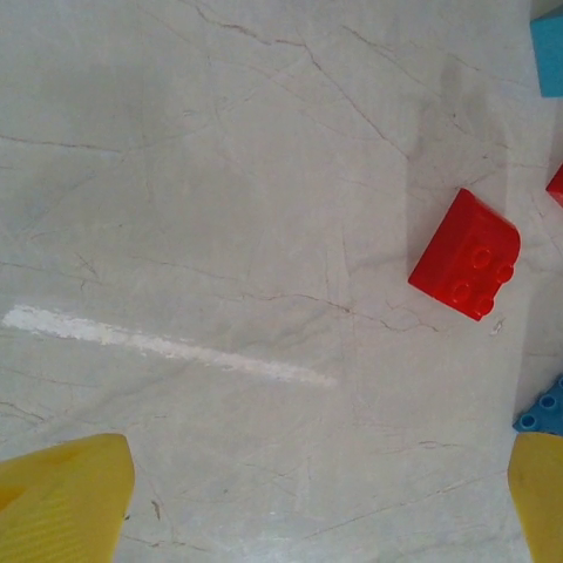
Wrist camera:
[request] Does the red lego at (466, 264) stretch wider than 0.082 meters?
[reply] nope
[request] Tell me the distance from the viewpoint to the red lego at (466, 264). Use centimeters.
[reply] It's roughly 18.8 centimeters from the lens.
